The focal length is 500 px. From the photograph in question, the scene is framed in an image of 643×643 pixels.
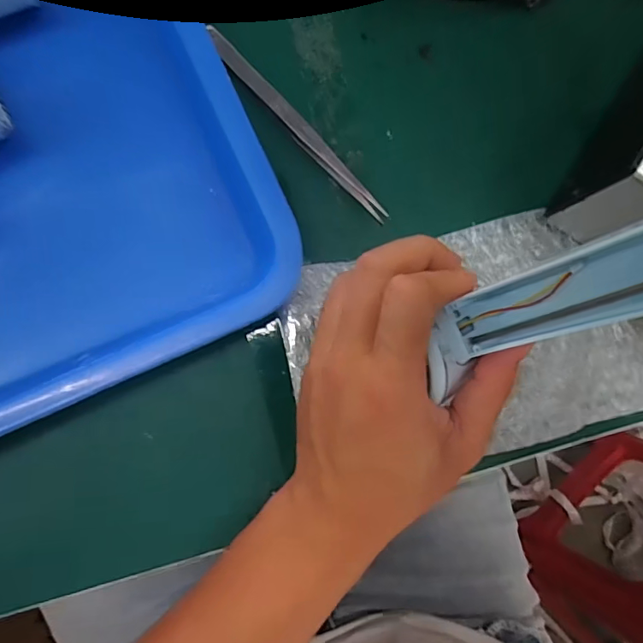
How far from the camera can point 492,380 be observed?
21.2cm

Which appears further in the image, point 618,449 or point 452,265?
point 618,449

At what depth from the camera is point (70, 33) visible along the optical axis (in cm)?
26.3

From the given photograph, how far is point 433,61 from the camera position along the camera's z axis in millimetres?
291

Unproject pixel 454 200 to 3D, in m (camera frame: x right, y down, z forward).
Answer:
(0.077, -0.070, 0.290)

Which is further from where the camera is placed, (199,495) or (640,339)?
(640,339)

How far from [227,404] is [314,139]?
0.151 m

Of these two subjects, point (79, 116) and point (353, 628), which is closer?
point (79, 116)

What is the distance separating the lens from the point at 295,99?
0.285 meters

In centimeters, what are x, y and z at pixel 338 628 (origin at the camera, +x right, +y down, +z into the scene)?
(1.2, 21.7, 35.3)

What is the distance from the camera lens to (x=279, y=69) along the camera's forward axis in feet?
0.935

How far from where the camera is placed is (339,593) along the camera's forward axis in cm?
22.6

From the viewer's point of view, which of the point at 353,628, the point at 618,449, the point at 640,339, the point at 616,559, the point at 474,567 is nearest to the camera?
the point at 640,339

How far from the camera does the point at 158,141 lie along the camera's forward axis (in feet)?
0.909

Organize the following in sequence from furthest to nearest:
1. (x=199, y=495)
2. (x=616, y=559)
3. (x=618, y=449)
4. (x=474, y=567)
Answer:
(x=616, y=559), (x=618, y=449), (x=474, y=567), (x=199, y=495)

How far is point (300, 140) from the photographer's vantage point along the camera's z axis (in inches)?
10.86

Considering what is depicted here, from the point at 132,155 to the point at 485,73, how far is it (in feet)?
0.681

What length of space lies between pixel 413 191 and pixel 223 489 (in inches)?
7.69

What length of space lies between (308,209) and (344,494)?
0.510 feet

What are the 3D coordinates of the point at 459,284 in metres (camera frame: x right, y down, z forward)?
(0.056, -0.015, 0.201)

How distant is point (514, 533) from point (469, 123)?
363 millimetres

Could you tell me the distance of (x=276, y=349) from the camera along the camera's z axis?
10.66 inches

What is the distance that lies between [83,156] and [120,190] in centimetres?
2.7
